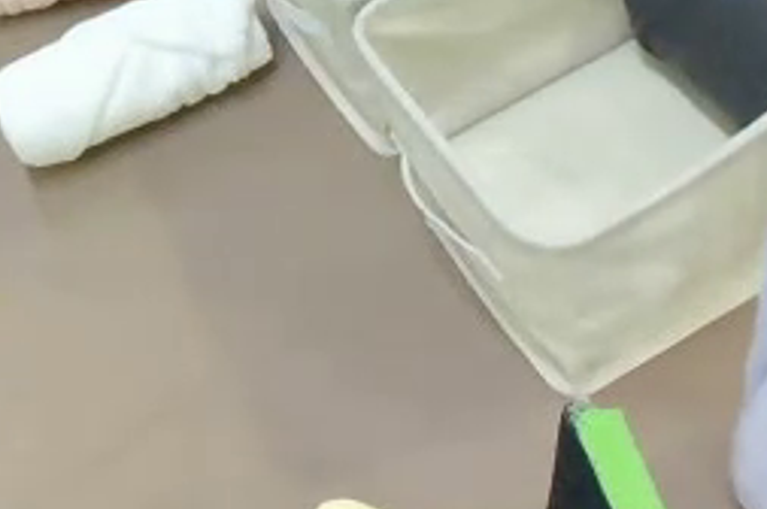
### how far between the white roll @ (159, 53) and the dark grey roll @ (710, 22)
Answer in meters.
0.382

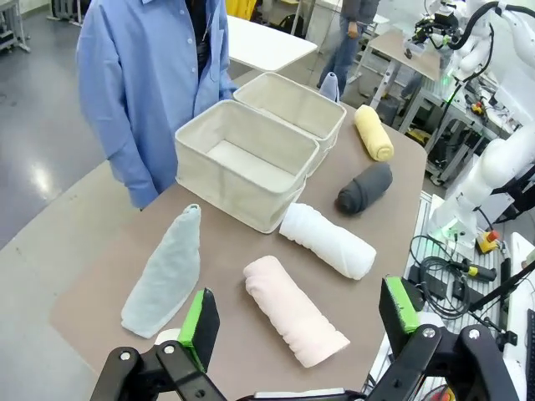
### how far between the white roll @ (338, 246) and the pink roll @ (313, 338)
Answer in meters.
0.205

